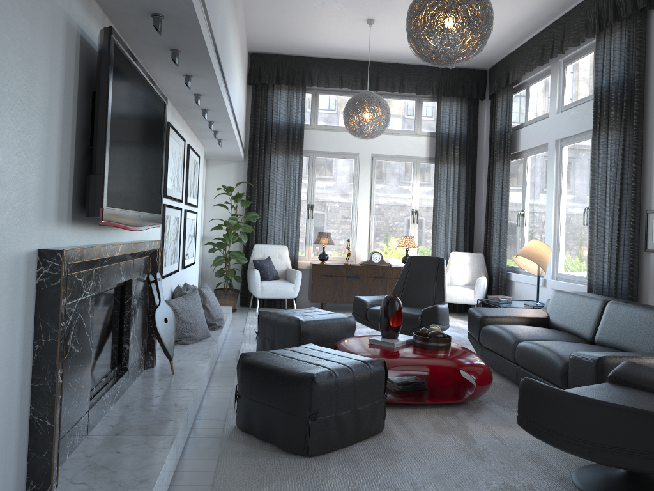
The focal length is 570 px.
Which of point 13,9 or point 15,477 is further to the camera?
point 15,477

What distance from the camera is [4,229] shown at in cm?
155

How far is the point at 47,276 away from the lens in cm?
178

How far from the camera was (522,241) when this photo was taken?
22.2ft

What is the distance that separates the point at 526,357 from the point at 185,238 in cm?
292

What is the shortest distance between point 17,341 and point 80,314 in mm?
455

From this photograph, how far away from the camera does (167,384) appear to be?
3.05 m

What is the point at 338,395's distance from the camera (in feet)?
8.56

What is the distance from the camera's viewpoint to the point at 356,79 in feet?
24.4

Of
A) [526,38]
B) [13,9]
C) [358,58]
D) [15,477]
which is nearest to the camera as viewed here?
[13,9]

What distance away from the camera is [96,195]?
206 cm

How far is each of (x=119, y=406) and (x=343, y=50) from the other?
5.55 m

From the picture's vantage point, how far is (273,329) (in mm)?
4265

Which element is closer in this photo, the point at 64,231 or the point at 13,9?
the point at 13,9

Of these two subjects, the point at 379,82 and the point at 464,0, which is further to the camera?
the point at 379,82

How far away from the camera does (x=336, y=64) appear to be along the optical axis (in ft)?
24.3

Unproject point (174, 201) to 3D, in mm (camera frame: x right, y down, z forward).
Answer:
(-1179, -162, 4361)

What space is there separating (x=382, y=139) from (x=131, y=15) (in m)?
5.49

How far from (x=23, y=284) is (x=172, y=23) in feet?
4.36

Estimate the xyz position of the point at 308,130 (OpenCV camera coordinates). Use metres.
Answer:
(-0.25, -1.22, 7.53)

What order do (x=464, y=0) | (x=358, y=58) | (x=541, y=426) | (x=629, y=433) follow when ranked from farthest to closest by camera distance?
(x=358, y=58) > (x=464, y=0) > (x=541, y=426) > (x=629, y=433)

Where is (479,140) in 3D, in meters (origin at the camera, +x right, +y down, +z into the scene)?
(2.10, -1.12, 7.78)

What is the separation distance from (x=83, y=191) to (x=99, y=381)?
924mm
